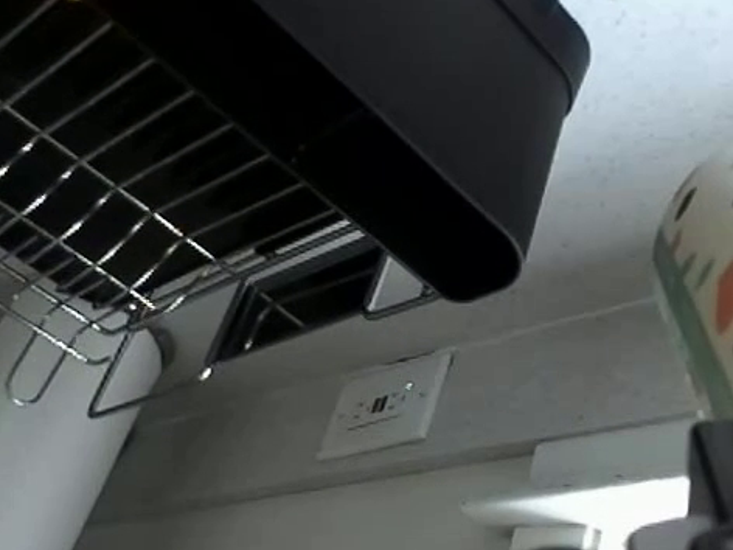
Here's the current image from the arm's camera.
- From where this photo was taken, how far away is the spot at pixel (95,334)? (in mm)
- 906 millimeters
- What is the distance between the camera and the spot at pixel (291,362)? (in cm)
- 105.5 centimeters
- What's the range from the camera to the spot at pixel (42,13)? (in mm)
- 613 millimeters
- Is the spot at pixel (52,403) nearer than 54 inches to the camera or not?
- yes
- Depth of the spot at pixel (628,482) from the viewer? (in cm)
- 69.0 centimeters
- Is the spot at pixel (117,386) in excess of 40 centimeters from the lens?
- yes
